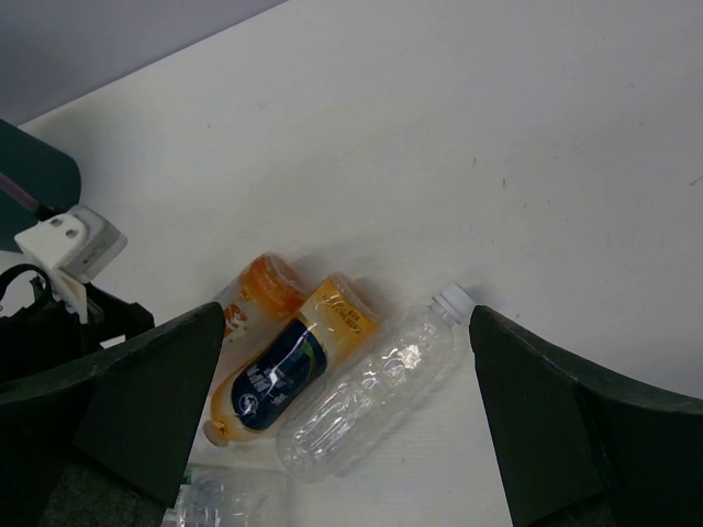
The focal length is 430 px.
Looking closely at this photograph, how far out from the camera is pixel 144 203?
561mm

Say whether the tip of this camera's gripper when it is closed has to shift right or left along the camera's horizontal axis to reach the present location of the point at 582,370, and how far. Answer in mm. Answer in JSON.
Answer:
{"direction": "right", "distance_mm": 52}

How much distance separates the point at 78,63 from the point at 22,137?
140 millimetres

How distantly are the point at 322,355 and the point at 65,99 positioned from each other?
0.644 meters

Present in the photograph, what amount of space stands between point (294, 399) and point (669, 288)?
1.048 feet

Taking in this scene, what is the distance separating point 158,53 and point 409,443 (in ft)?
2.016

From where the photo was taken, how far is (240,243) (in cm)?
48.7

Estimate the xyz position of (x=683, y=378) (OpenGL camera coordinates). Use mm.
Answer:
(234, -86, -309)

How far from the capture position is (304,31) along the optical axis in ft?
1.701

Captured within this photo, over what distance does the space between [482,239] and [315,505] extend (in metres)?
0.286

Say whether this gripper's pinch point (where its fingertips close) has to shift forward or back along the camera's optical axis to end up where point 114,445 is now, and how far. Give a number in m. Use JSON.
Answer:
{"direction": "back", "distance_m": 0.062}

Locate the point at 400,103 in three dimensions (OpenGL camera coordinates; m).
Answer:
(0.041, 0.163, -0.446)

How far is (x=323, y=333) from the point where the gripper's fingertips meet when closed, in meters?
0.219

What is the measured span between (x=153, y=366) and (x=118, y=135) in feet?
2.054

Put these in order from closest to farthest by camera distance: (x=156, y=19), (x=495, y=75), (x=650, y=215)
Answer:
(x=650, y=215), (x=495, y=75), (x=156, y=19)

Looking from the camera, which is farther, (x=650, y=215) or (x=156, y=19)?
(x=156, y=19)

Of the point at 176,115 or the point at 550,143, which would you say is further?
the point at 176,115

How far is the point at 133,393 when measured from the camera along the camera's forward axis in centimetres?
9.4

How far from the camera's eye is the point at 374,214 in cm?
43.1

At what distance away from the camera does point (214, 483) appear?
407 millimetres

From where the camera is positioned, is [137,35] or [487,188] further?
[137,35]

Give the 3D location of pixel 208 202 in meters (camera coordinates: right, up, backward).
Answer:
(-0.185, 0.070, -0.519)

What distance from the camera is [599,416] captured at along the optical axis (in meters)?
0.068

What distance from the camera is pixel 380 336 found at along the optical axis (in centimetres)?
36.0

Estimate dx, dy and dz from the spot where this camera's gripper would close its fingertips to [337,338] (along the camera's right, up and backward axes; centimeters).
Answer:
(-1.4, -4.7, -21.3)

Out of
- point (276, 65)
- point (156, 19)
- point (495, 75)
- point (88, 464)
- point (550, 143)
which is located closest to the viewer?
point (88, 464)

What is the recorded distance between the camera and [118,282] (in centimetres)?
54.8
